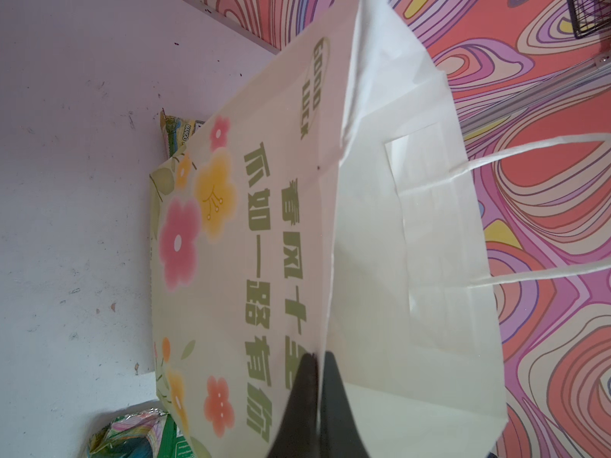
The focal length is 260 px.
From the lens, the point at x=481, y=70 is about 0.615m away.
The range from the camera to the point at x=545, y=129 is 0.660m.
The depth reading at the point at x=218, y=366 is 0.145m.
